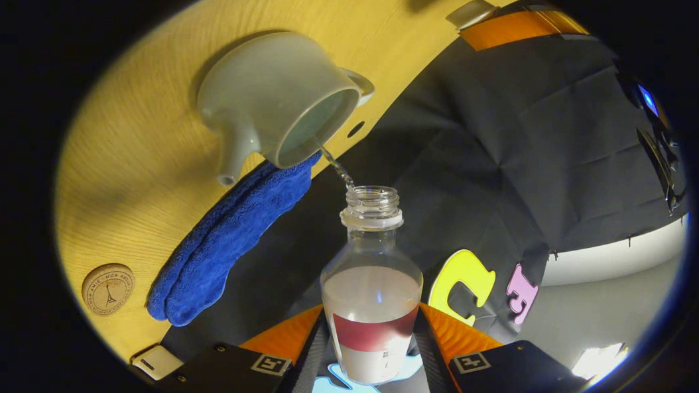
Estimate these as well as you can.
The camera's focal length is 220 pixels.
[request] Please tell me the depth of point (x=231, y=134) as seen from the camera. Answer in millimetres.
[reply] Its depth is about 74 millimetres.
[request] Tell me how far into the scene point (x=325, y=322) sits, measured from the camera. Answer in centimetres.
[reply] 11.2 centimetres from the camera.
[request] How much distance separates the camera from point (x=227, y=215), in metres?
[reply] It's 0.181 metres away.
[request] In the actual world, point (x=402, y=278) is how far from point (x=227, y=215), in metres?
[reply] I'd say 0.170 metres.
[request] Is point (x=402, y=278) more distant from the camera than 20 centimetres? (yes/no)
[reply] No.
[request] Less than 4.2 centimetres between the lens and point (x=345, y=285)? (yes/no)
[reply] No.
